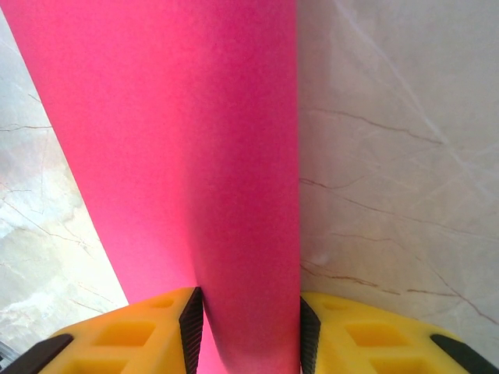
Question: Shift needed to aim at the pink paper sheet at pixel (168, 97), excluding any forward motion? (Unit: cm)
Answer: Shift it 1.9 centimeters to the left and 6.0 centimeters up.

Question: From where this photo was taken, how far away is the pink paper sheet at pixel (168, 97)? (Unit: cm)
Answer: Close to 6.9 centimeters.

